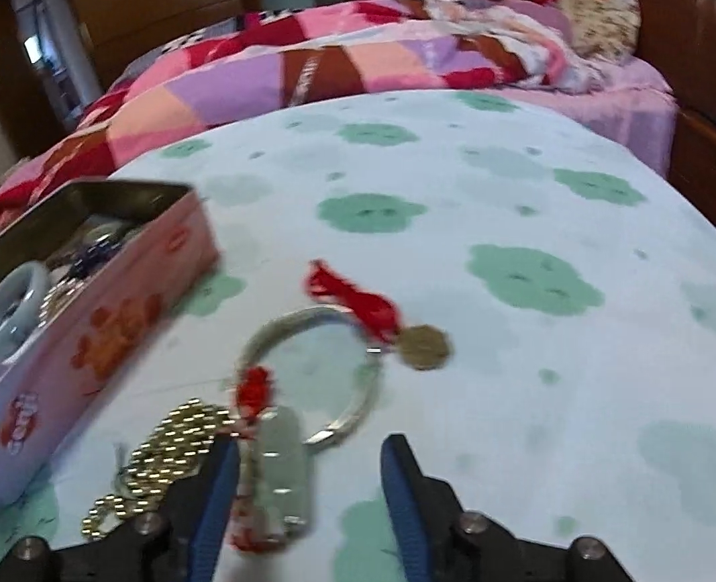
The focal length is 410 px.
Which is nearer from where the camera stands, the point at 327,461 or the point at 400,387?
the point at 327,461

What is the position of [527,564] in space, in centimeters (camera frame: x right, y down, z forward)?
(3.8, 5.5, 6.7)

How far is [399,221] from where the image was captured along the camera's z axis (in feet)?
0.786

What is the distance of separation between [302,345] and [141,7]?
334.5cm

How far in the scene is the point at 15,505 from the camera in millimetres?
115

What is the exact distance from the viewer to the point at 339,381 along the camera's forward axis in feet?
0.536

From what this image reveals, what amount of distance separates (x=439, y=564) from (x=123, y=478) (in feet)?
0.423

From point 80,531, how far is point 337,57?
3.173ft

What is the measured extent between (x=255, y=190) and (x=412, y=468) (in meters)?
0.244

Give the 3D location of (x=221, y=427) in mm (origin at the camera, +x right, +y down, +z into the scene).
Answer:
(-53, 53, 147)

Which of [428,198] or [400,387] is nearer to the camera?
[400,387]

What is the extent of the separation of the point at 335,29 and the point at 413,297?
1.107m

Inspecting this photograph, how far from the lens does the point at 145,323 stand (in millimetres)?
191

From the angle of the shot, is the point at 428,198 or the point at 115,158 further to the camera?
the point at 115,158

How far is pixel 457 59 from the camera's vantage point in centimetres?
91.7

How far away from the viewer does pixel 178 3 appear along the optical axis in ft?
7.549

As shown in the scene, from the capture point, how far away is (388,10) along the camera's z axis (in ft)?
3.631

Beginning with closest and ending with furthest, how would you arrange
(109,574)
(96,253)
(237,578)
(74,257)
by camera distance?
(109,574) < (237,578) < (96,253) < (74,257)

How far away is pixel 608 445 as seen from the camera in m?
0.125

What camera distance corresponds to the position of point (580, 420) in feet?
0.444

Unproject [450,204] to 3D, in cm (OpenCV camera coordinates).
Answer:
(5.8, -5.4, 24.7)

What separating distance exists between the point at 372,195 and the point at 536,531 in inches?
8.43

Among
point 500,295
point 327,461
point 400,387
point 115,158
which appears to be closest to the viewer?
point 327,461
